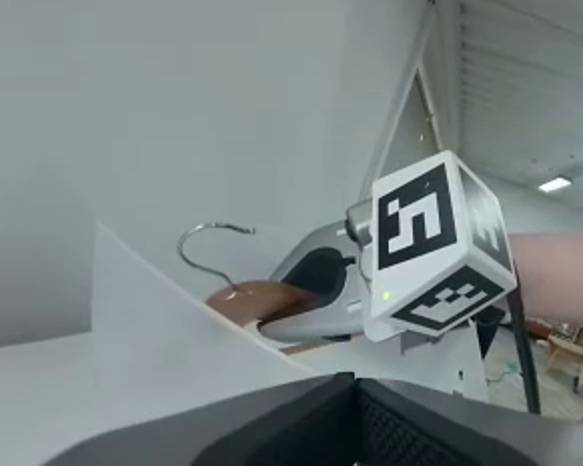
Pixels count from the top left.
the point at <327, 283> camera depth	255 mm
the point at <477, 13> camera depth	1611 mm
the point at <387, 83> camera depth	1500 mm
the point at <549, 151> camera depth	3005 mm
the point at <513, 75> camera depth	2089 mm
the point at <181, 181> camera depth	680 mm
